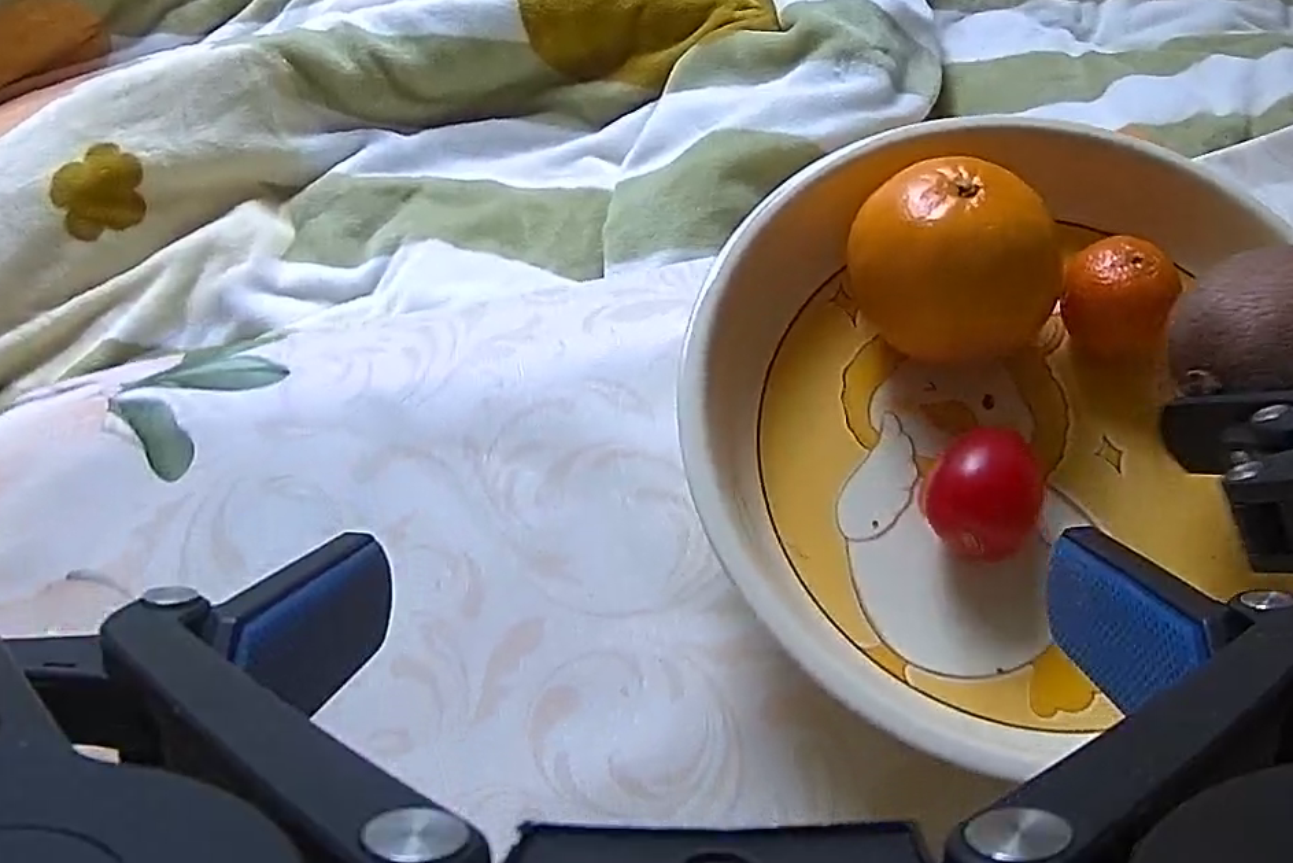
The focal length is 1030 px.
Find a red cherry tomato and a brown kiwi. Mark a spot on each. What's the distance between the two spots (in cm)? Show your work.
Red cherry tomato: pixel (982, 493), depth ≈ 22.6 cm
Brown kiwi: pixel (1274, 318), depth ≈ 21.1 cm
Offset in the image plane ≈ 7.9 cm
Depth offset = 22.6 - 21.1 = 1.5 cm
Straight-line distance = √(offset in the image plane² + depth offset²) = √(7.9² + 1.5²) = 8.0 cm
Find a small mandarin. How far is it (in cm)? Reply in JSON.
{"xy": [1119, 294], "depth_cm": 25.8}
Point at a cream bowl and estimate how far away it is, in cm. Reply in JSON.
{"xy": [719, 312], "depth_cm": 25.4}
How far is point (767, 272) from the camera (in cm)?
27.3
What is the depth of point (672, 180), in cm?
50.6
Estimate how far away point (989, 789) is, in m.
0.209
